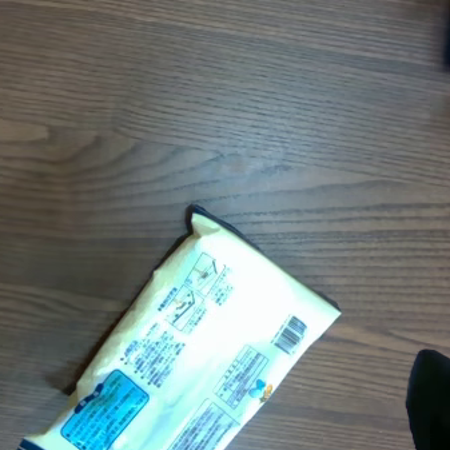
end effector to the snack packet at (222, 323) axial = 18.2 cm
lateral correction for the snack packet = right
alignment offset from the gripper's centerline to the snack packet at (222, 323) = right 3.5 cm and down 13.6 cm
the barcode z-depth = 30.8 cm
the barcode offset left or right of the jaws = right 8.2 cm
